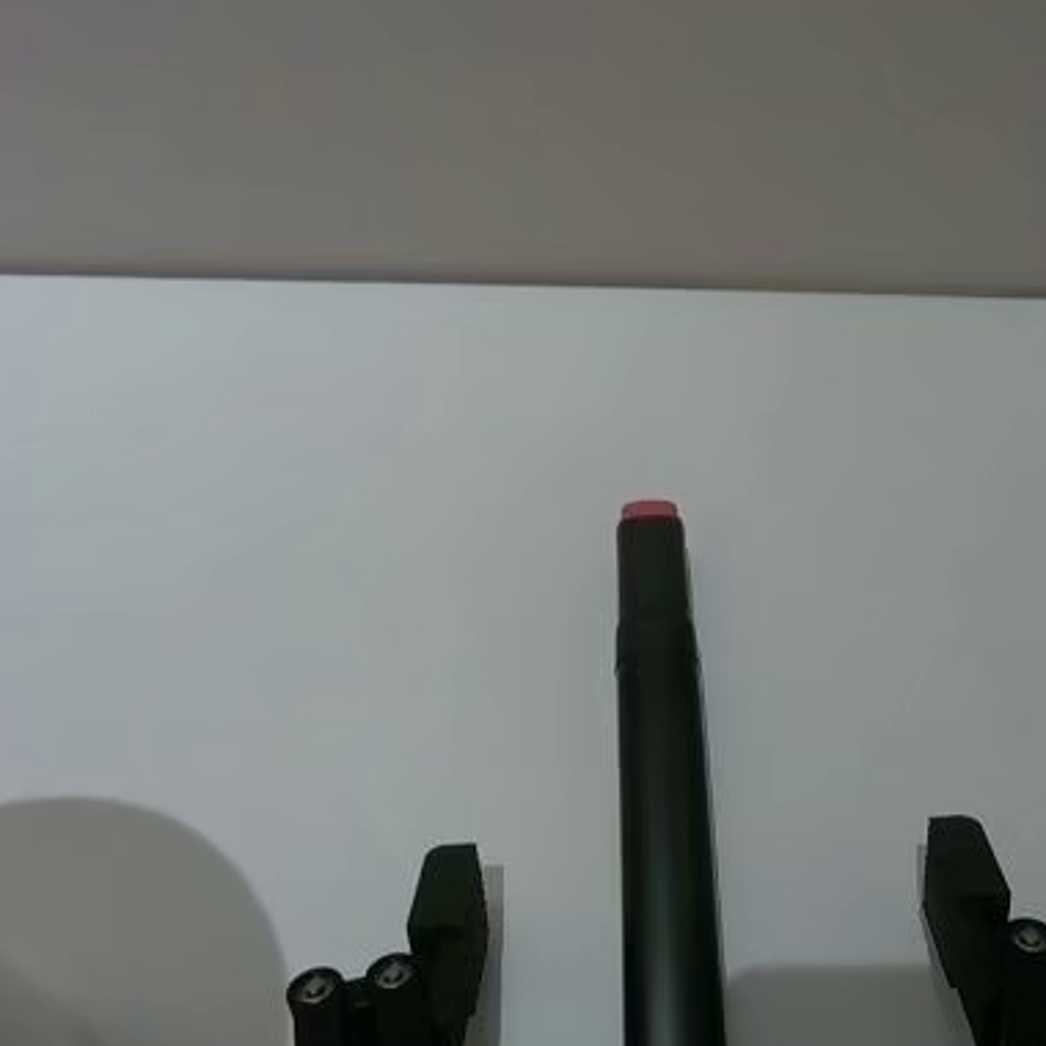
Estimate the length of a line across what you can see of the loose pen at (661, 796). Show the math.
Real size ≈ 1.5 cm
Edge pixels: (621, 799), (709, 794)
Apparent size = √((709 − 621)² + (799 − 794)²) = 88 px
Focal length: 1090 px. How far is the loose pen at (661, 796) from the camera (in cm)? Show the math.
Depth = focal length × real size / apparent size = 1090 × 1.5 / 88 = 18.6 cm
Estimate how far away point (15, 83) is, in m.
0.231
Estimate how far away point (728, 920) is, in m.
0.189
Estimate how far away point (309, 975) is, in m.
0.143
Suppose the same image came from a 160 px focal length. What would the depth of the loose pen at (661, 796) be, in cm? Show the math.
Depth = focal length × real size / apparent size = 160 × 1.5 / 88 = 2.7 cm
